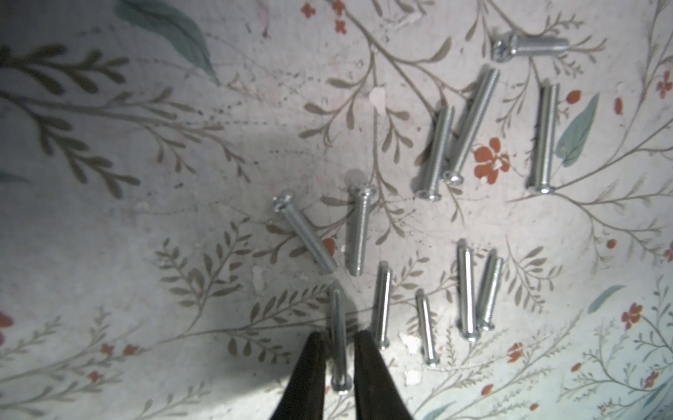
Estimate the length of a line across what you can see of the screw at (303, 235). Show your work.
True size ~ 3.0 cm
Edges: (279, 195), (326, 272)
Size in the image = sqrt((326 - 279)**2 + (272 - 195)**2) = 90 px
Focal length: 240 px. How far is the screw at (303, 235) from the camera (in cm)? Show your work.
Distance = focal length * true size / size in the image = 240 * 3.0 / 90 = 8.0 cm
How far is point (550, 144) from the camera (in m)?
0.098
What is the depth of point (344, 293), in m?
0.089
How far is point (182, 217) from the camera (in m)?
0.070
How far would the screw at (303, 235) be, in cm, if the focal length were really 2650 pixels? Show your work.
Distance = focal length * true size / size in the image = 2650 * 3.0 / 90 = 88.3 cm
